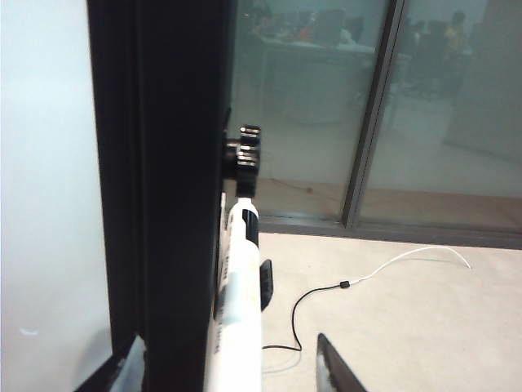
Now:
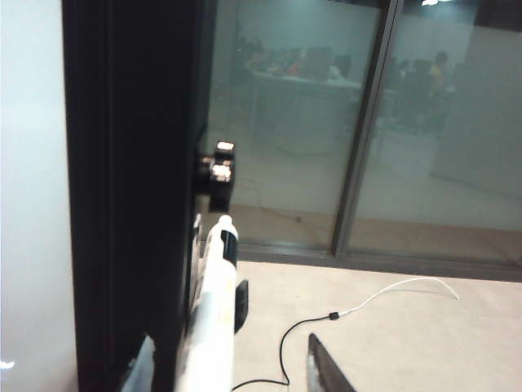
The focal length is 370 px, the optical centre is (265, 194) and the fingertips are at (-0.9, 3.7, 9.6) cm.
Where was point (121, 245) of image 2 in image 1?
[154, 232]
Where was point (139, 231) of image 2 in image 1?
[171, 219]
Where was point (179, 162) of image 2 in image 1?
[209, 152]
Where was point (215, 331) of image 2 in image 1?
[243, 311]
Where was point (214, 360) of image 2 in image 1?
[245, 339]
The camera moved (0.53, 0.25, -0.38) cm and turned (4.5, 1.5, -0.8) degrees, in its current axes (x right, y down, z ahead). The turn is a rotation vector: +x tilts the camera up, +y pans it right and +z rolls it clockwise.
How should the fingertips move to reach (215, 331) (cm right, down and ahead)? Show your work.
Same point in image 1: (243, 311)
Lens distortion: small
Without the rotation = (243, 311) rotated by (-4.5, -1.5, 0.8) degrees = (231, 344)
Shift in x = 231 - 215 = 16 px
Pixels from centre = 231 - 265 = -34 px
Depth = (focal length · move right - pixels from centre · move ahead) / shift = (370 · 0.53 - (-34) · (-0.38)) / 16 = (196.1 - 12.92) / 16 = 183.18 / 16 = 11.4 cm
Right of the camera = (x - centre x) · depth / focal length = (215 - 265) · 11.4 / 370 = -1.5 cm
Down from the camera = (y - centre y) · depth / focal length = (331 - 194) · 11.4 / 370 = 4.2 cm
From the fingertips = (right, down, depth) - fingertips = (-1.5, 4.2, 11.4) - (-0.9, 3.7, 9.6) = (-0.6, 0.5, 1.8) cm
Between the fingers? maybe
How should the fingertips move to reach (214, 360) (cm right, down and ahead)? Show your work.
Same point in image 1: (245, 339)
Lens distortion: small
Without the rotation = (245, 339) rotated by (-4.5, -1.5, 0.8) degrees = (232, 374)
Shift in x = 232 - 214 = 18 px
Pixels from centre = 232 - 265 = -33 px
Depth = (focal length · move right - pixels from centre · move ahead) / shift = (370 · 0.53 - (-33) · (-0.38)) / 18 = (196.1 - 12.54) / 18 = 183.56 / 18 = 10.2 cm
Right of the camera = (x - centre x) · depth / focal length = (214 - 265) · 10.2 / 370 = -1.4 cm
Down from the camera = (y - centre y) · depth / focal length = (360 - 194) · 10.2 / 370 = 4.6 cm
From the fingertips = (right, down, depth) - fingertips = (-1.4, 4.6, 10.2) - (-0.9, 3.7, 9.6) = (-0.5, 0.9, 0.6) cm
Between the fingers? maybe
